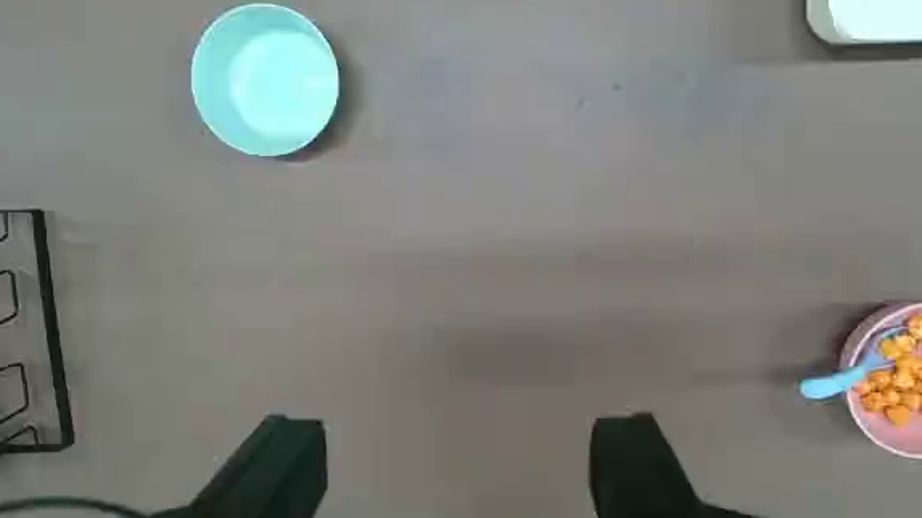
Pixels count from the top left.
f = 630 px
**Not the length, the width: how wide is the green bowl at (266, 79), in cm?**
about 11.9 cm

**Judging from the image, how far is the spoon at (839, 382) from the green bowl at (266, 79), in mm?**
about 537 mm

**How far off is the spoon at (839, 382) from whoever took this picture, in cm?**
about 49.5 cm

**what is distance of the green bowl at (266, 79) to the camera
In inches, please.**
about 21.1 in

